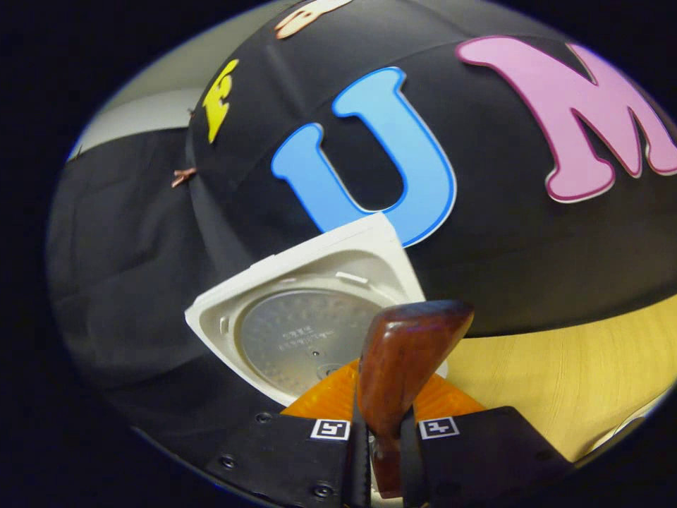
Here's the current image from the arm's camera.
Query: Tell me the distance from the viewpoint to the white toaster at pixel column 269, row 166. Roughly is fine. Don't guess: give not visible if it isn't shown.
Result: not visible
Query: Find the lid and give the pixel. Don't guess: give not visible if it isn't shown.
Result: column 306, row 317
